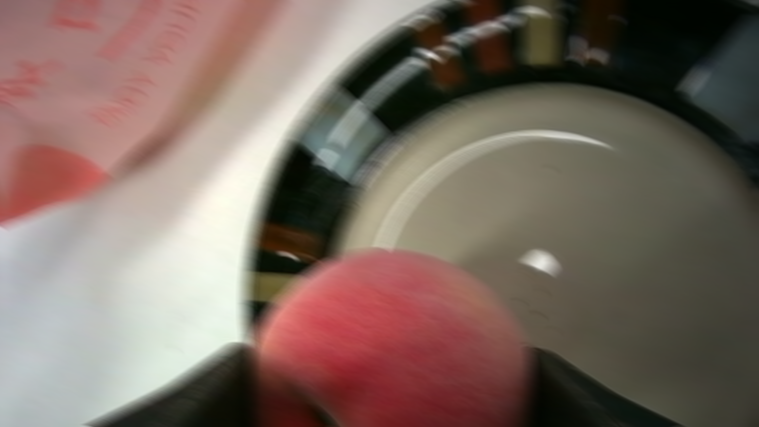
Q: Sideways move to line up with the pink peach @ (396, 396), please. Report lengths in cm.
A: Right 0.1 cm.
